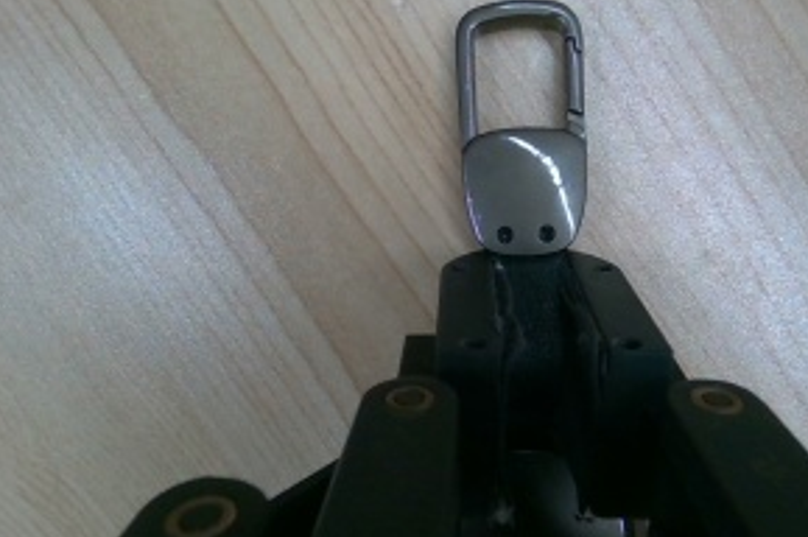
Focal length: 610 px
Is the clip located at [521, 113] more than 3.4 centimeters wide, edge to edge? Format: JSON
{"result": false}
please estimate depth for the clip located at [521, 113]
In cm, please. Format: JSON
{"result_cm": 10.7}
